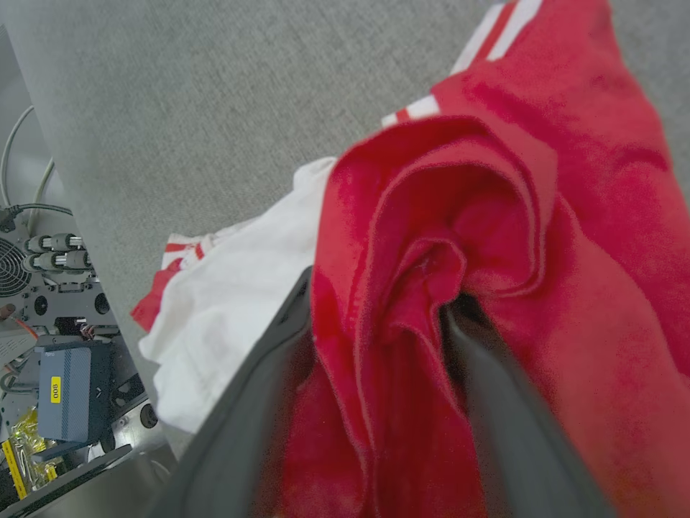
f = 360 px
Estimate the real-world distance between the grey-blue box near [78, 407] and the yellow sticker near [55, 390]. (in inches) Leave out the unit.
1.5

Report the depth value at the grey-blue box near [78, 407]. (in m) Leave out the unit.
0.436

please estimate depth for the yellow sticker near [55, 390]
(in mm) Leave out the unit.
441

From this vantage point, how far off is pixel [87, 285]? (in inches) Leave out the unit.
16.9

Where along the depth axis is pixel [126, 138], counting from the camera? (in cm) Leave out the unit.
17.3

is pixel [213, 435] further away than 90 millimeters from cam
no

